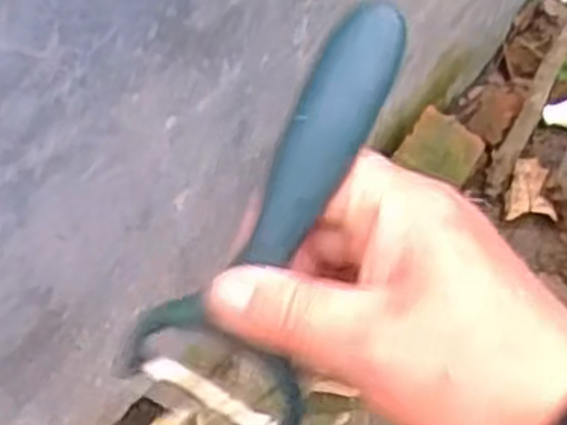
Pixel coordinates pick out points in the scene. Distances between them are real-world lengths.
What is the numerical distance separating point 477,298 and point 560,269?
1.266 meters

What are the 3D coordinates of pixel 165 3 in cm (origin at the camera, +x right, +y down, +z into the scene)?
(-9.9, -17.4, 82.4)

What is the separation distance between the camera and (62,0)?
73.1 cm

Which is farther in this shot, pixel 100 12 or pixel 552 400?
pixel 100 12

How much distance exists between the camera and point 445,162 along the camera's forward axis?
1.379 m

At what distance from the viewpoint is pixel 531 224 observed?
1.483m

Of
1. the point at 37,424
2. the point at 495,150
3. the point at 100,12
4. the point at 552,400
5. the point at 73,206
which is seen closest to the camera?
the point at 552,400

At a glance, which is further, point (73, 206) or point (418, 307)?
point (73, 206)

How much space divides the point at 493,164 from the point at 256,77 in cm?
62.1

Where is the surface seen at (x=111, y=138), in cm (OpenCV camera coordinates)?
(-15.2, -6.5, 86.5)

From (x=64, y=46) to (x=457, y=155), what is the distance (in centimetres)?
74.6

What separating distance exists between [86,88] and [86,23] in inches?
2.42

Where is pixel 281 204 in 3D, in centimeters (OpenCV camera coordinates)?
(0.0, -0.2, 28.3)

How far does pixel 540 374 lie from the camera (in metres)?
0.247

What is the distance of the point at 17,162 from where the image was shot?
2.601 ft

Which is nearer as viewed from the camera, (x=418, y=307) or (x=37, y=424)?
(x=418, y=307)

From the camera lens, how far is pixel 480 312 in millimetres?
252

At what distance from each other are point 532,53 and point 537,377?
4.791ft

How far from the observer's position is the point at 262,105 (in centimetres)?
106.8

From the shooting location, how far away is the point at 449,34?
140.2cm

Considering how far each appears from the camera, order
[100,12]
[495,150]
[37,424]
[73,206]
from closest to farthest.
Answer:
[100,12] < [73,206] < [37,424] < [495,150]

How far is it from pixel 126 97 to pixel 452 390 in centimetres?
64.4

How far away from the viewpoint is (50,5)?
72.5 cm
